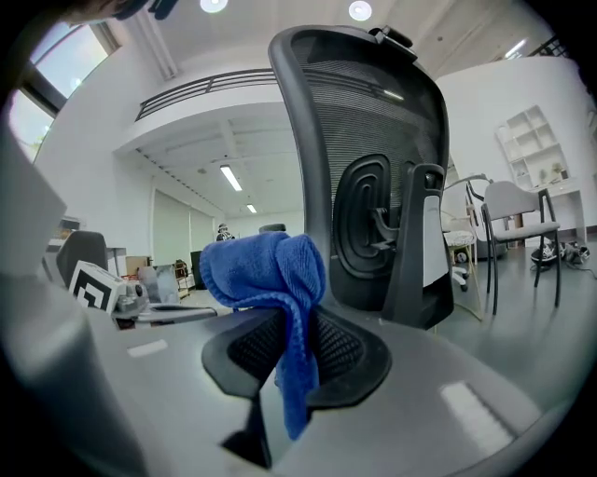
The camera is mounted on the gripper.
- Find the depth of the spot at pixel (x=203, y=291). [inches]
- Its depth is about 124.7 in.
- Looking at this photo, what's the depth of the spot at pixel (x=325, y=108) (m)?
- About 0.193 m from the camera.
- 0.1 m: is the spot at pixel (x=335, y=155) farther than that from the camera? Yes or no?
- yes
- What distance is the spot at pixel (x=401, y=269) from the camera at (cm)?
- I'd estimate 20.3 cm.
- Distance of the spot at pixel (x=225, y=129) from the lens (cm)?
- It's about 174.2 cm away.
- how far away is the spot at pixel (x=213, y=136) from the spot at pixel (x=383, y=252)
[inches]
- About 117.2 in apart.
